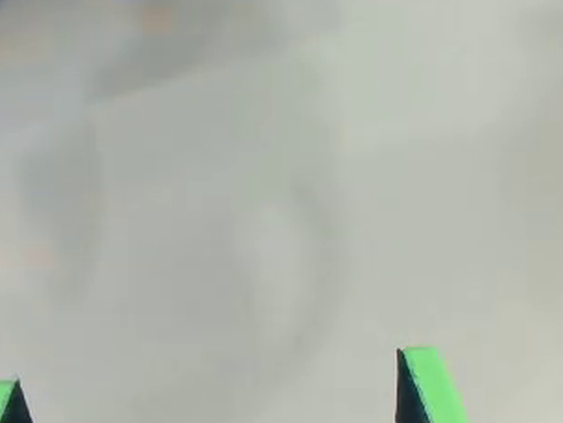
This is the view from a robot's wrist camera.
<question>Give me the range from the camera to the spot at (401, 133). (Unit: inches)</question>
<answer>14.3 in</answer>
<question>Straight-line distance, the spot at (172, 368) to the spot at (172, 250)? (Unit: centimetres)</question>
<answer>7.4 cm</answer>
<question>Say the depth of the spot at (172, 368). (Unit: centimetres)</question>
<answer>38.3 cm</answer>
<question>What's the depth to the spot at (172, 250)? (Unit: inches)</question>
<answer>14.3 in</answer>
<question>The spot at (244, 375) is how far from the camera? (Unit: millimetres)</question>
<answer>391 mm</answer>
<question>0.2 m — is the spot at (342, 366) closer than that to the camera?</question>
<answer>no</answer>
